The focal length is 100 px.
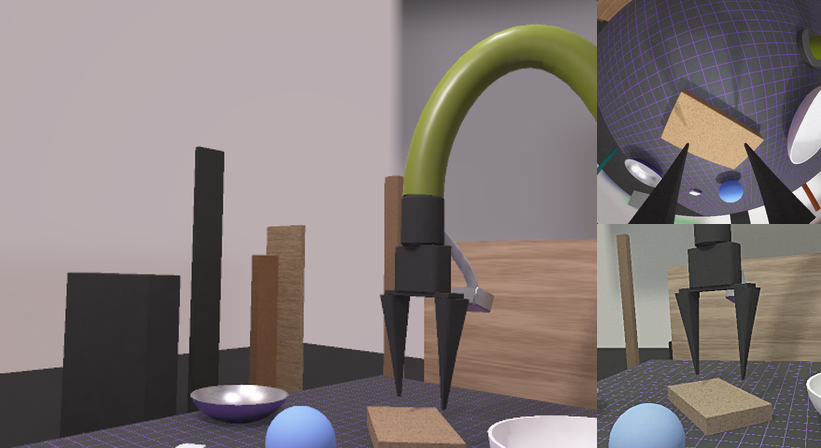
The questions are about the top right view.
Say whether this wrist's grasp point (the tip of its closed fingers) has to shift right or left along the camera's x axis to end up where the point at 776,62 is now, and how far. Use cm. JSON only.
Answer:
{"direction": "right", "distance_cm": 10.2}

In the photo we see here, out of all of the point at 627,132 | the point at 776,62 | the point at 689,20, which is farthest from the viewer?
the point at 627,132

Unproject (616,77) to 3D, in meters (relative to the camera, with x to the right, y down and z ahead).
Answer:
(-0.189, -0.070, 0.135)

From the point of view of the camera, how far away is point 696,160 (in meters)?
0.200

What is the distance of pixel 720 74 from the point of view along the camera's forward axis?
0.138 m

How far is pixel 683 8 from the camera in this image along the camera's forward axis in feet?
0.315

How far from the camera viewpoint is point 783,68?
0.129m

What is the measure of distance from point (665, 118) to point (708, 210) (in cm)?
58.4

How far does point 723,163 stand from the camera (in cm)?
17.3

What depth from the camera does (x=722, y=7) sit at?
0.096 m

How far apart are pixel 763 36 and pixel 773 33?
2.3 cm

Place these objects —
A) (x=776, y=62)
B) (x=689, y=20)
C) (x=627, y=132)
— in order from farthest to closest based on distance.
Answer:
(x=627, y=132) → (x=776, y=62) → (x=689, y=20)

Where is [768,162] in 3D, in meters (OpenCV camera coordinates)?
(0.157, 0.136, 0.210)

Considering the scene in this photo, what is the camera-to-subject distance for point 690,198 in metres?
0.297

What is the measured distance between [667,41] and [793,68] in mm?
223

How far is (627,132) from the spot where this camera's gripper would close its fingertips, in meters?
0.212

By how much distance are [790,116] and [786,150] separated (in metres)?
0.104

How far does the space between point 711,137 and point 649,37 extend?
7.68 inches

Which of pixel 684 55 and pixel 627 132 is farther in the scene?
pixel 627 132

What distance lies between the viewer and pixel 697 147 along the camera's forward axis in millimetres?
158

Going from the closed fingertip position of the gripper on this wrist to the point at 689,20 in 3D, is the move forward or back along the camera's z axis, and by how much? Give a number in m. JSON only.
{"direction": "back", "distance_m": 0.022}

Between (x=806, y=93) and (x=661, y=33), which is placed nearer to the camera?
(x=661, y=33)

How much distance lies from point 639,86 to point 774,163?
36.6cm

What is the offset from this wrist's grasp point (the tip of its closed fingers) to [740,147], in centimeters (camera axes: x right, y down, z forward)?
(4.3, 1.6, 2.9)

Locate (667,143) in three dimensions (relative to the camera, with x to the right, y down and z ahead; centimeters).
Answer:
(-8.5, 6.3, 18.5)

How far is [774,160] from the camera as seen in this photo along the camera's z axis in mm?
208
